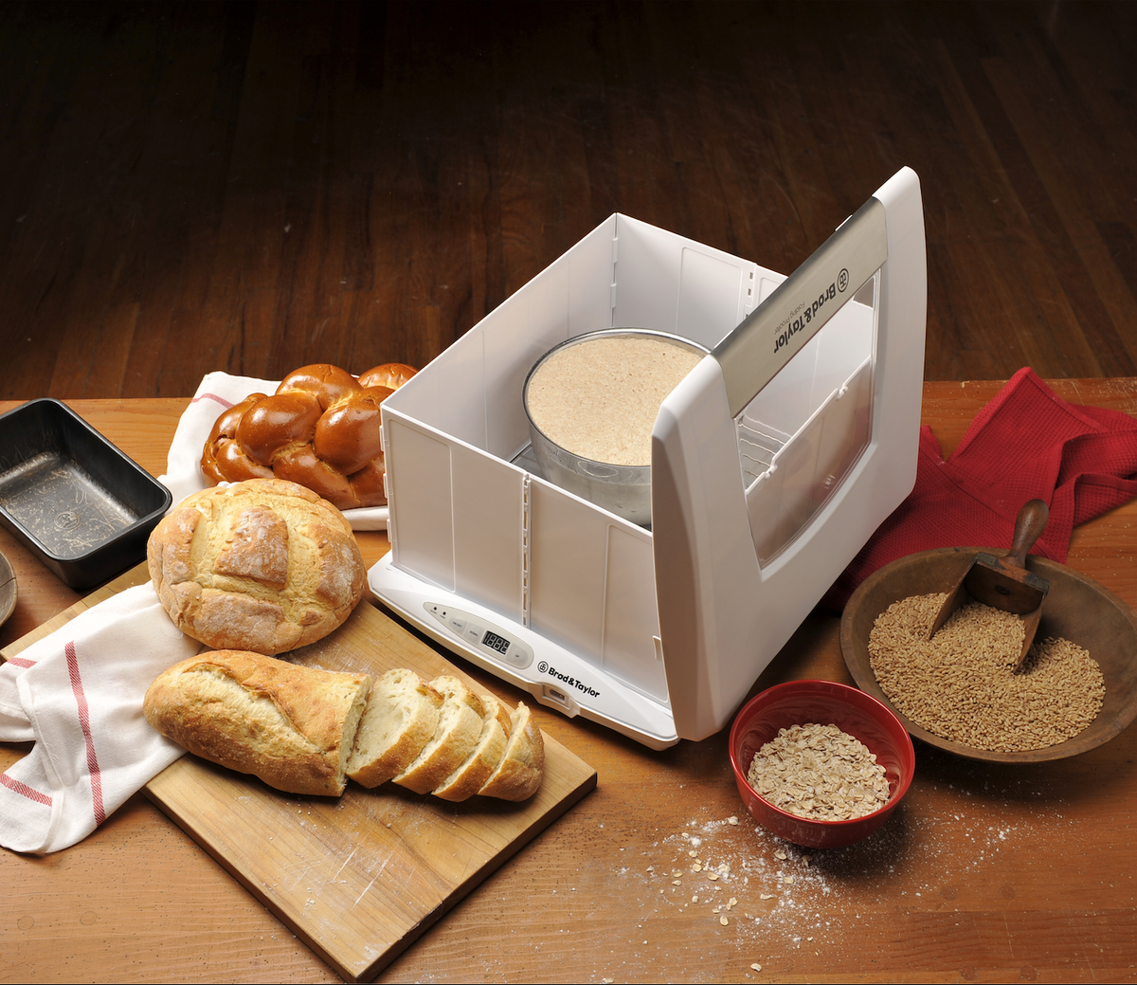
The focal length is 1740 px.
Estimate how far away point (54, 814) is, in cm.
151.3
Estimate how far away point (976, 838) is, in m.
1.518
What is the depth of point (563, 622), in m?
1.608
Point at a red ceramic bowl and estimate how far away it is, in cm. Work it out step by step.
Pixel: (821, 712)
Opposite edges: (732, 726), (910, 780)
Size in the image = sqrt((910 - 732)^2 + (780 - 726)^2) = 186 px
Actual size ≈ 16.4 cm
Distance from the camera = focal length * actual size / size in the image = 1740 * 16.4 / 186 = 153.4 cm
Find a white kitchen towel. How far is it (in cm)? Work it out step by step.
Pixel: (201, 427)
Opposite edges: (181, 417), (386, 522)
Size in the image = sqrt((386 - 181)^2 + (522 - 417)^2) = 230 px
Actual size ≈ 24.7 cm
Distance from the camera = focal length * actual size / size in the image = 1740 * 24.7 / 230 = 186.9 cm
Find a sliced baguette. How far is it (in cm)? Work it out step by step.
Pixel: (261, 718)
Opposite edges: (147, 690), (353, 736)
Size in the image = sqrt((353 - 147)^2 + (736 - 690)^2) = 211 px
Actual size ≈ 18.4 cm
Distance from the camera = focal length * actual size / size in the image = 1740 * 18.4 / 211 = 151.7 cm
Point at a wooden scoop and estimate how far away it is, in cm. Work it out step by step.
Pixel: (1005, 579)
Opposite edges: (930, 638), (1046, 506)
Size in the image = sqrt((1046 - 930)^2 + (638 - 506)^2) = 176 px
Actual size ≈ 16.4 cm
Distance from the camera = focal length * actual size / size in the image = 1740 * 16.4 / 176 = 162.1 cm
